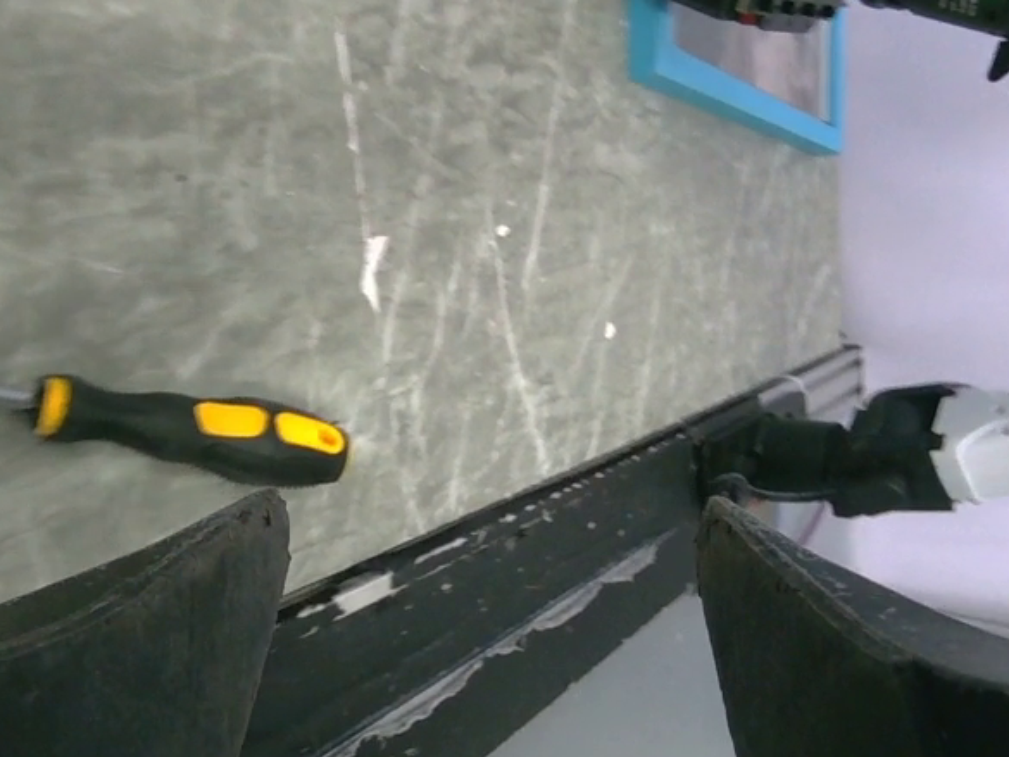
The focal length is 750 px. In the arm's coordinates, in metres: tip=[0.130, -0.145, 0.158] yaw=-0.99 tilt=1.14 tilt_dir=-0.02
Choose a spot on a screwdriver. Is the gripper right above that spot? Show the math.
Screwdriver: pixel (263, 444)
Where the gripper would land: (165, 459)
Error right in the image ≈ 0.026 m
Error up in the image ≈ 0.005 m
Image right, in the arm's axes = (cos(yaw), sin(yaw)) = (cos(-0.99), sin(-0.99)) = (0.549, -0.836)
Image up, in the arm's axes = (-sin(yaw), cos(yaw)) = (0.836, 0.549)
Move = error right * image right + error up * image up = 0.026 * (0.549, -0.836) + 0.005 * (0.836, 0.549) = (0.018, -0.019) m
Goal = tip + move = (0.130, -0.145) + (0.018, -0.019) = (0.148, -0.164) m
Distance to move = sqrt(0.018^2 + (-0.019)^2) = 0.026 m
Lined up (within 0.02 m)? 0.026 >= 0.02, so no
